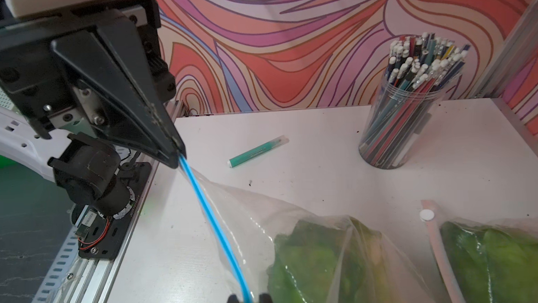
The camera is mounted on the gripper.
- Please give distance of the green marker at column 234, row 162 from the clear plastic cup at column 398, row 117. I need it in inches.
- 11.4 inches
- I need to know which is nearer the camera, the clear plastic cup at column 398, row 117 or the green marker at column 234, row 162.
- the clear plastic cup
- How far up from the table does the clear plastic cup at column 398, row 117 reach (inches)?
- 5.4 inches
